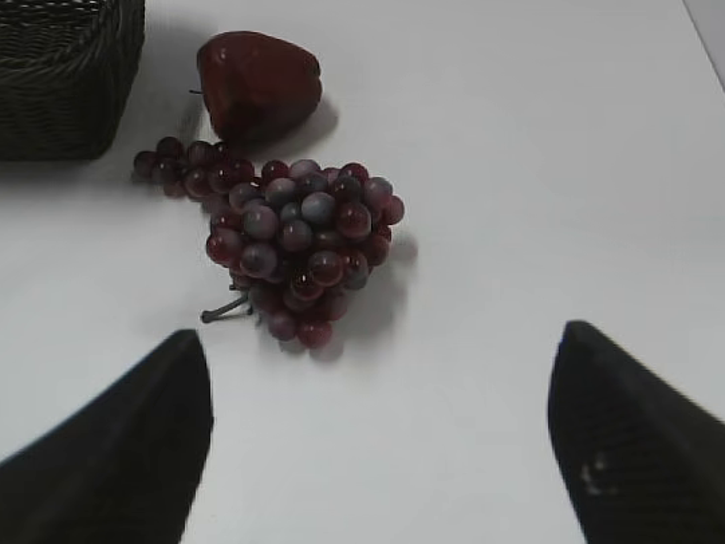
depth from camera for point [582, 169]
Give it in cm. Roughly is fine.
Close to 40 cm.

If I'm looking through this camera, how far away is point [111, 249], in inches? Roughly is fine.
Somewhere near 15 in.

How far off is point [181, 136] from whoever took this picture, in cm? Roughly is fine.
44 cm or so.

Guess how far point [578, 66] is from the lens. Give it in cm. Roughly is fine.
Point [578, 66] sits about 46 cm away.

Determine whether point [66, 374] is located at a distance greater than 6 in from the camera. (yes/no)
Yes

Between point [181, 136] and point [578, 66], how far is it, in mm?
Roughly 279 mm.

